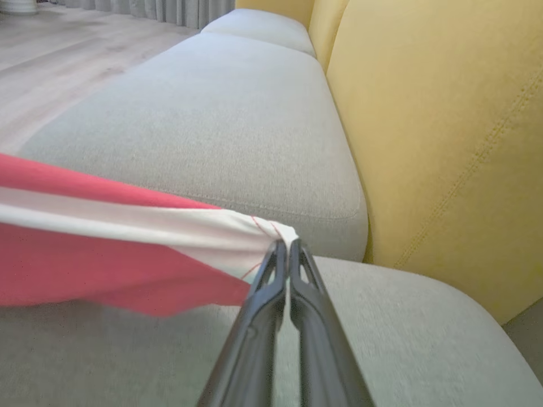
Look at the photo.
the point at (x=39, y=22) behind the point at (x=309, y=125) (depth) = 1675 mm
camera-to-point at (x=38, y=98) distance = 1272 mm
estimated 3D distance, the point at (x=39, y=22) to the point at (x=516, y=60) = 3138 mm
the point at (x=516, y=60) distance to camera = 269 mm
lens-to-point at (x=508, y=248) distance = 349 mm
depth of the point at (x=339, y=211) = 420 mm
